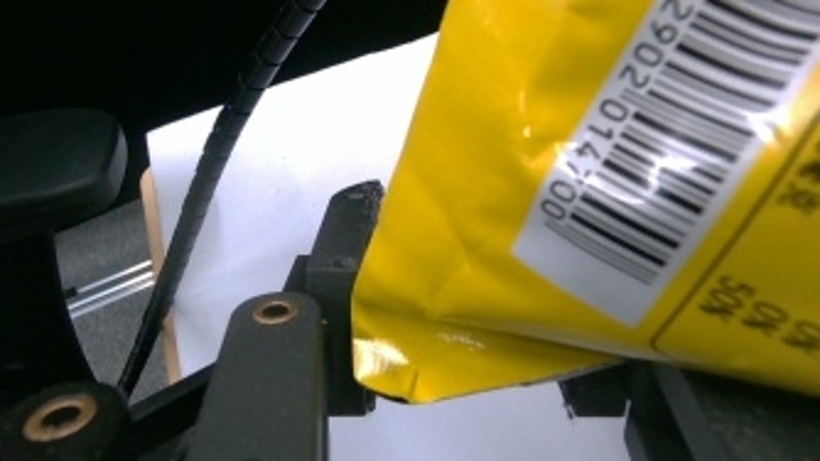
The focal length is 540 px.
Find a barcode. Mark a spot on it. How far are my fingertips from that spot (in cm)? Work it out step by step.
Where the fingertips would meet: at (453, 231), depth ≈ 11.2 cm
Barcode: at (696, 145), depth ≈ 5.0 cm
Forward = object depth - fingertip depth = 5.0 - 11.2 = -6.2 cm
Right of the fingertips ≈ 1.8 cm
Down from the fingertips ≈ -1.2 cm
Distance = √(forward² + right² + down²) = √((-6.2)² + 1.8² + (-1.2)²) = 6.6 cm
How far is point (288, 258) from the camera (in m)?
0.286
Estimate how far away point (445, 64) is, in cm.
6.1
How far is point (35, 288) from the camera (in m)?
0.307
